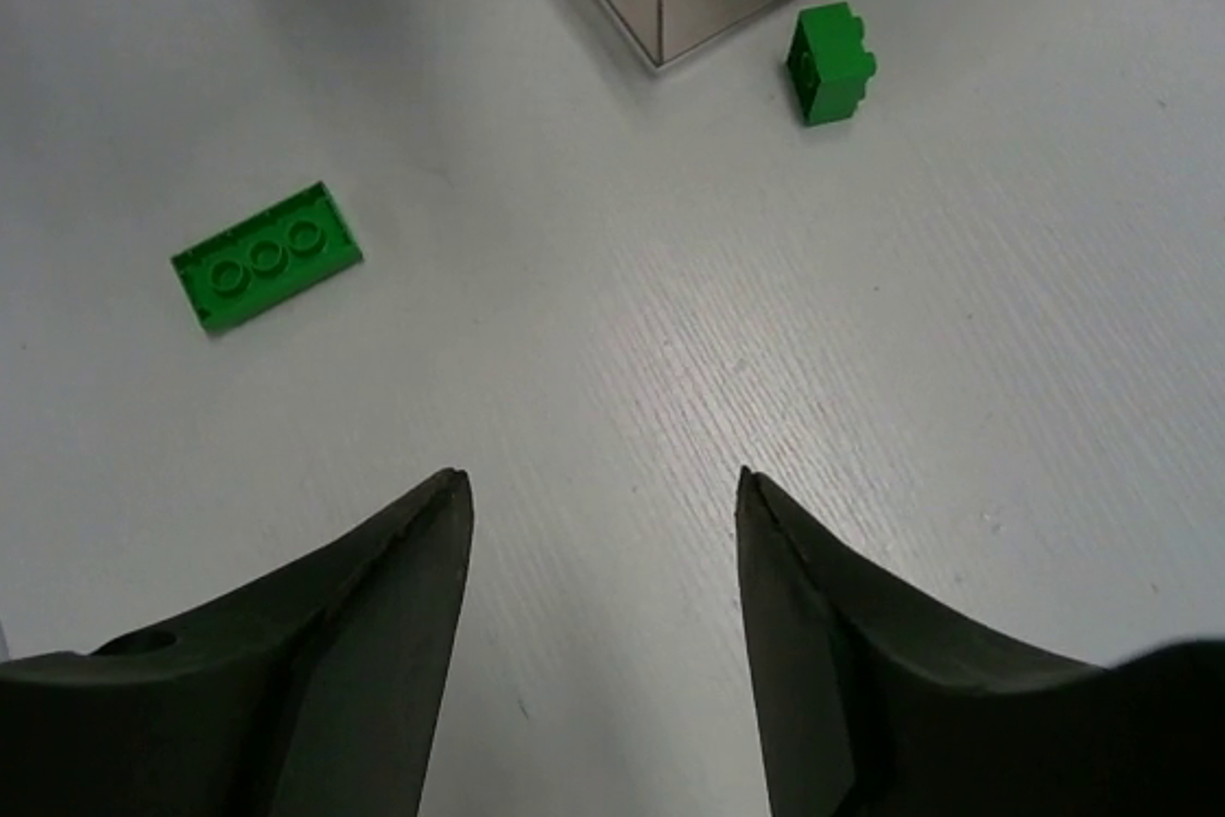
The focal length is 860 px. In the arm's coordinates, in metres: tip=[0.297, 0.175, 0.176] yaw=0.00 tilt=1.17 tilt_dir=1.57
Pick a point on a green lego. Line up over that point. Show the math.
Green lego: at (295, 243)
Spot straight below the gripper: (617, 569)
Offset right in the picture ≈ -0.125 m
Offset up in the picture ≈ 0.120 m
Picture right, in the arm's axes = (cos(yaw), sin(yaw)) = (cos(0.00), sin(0.00)) = (1.000, 0.000)
Picture up, in the arm's axes = (-sin(yaw), cos(yaw)) = (0.000, 1.000)
Move = offset right × picture right + offset up × picture up = -0.125 × (1.000, 0.000) + 0.120 × (0.000, 1.000) = (-0.125, 0.120) m
New position = tip + move = (0.297, 0.175) + (-0.125, 0.120) = (0.172, 0.295) m
Distance to move = √((-0.125)² + 0.120²) = 0.173 m
Lined up before the move (within 0.02 m)? 0.173 ≥ 0.02, so no
